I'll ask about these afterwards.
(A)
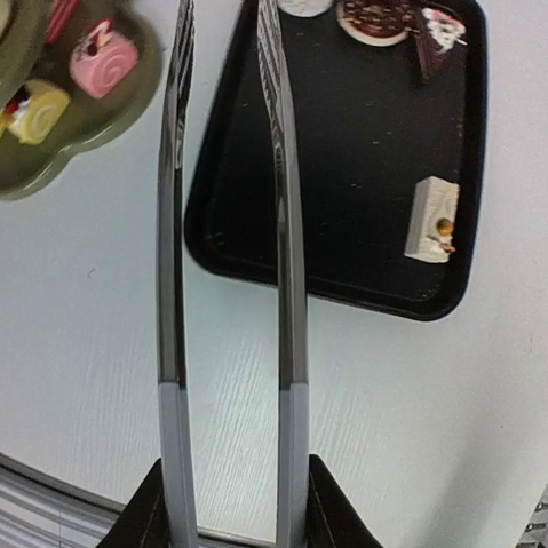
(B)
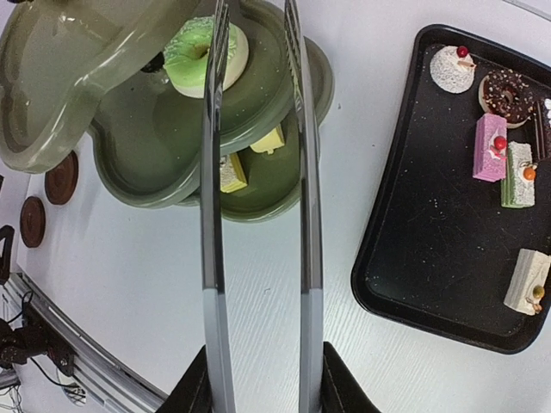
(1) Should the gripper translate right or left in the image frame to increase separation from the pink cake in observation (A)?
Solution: right
